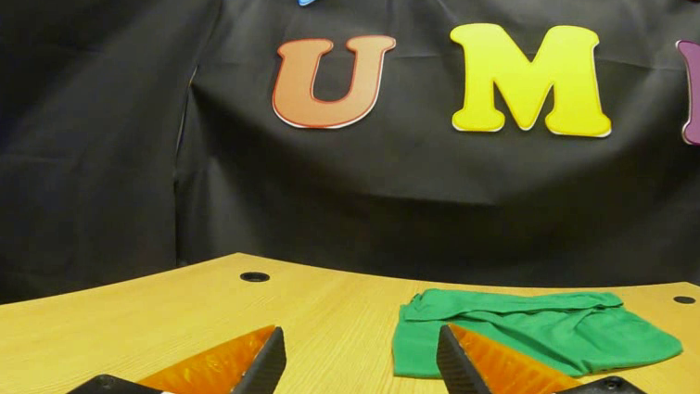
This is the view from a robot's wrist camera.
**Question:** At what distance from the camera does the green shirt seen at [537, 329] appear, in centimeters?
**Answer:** Approx. 27.3 centimeters

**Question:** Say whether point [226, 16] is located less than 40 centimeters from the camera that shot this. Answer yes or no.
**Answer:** No

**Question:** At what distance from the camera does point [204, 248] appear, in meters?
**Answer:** Approx. 0.738 meters

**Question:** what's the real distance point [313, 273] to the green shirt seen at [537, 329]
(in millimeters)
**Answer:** Approx. 393 millimeters

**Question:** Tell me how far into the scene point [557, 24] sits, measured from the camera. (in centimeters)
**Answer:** Approx. 43.8 centimeters

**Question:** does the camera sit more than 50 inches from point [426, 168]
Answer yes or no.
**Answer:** No

